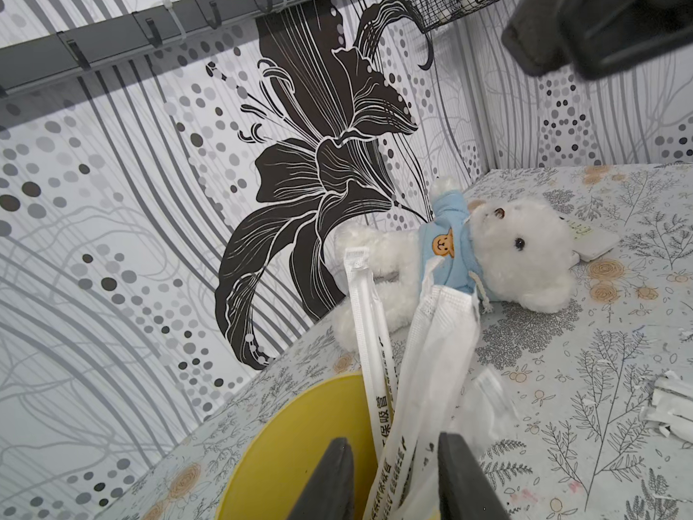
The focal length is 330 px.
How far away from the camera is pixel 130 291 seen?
46.4 cm

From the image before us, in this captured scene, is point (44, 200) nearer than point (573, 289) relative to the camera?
No

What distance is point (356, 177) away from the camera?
609mm

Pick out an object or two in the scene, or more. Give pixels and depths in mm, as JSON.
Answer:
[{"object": "white teddy", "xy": [520, 258], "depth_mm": 336}]

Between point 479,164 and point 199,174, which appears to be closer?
point 199,174

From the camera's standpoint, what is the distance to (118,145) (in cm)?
43.5

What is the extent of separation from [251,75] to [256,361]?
40.5cm

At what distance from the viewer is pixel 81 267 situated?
1.434 ft

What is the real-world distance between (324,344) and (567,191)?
480 mm

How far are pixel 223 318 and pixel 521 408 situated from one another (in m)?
0.422

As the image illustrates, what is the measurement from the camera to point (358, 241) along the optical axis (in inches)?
18.36

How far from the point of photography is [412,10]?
2.011 feet

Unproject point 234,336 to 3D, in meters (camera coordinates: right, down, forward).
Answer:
(-0.167, 0.112, 0.535)

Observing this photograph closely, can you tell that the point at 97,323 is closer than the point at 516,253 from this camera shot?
No

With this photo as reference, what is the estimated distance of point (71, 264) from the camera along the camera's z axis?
432 mm

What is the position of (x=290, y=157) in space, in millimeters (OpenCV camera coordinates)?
(-84, -152, 544)

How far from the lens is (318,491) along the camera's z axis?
0.071 m

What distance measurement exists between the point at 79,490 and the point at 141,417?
0.095m
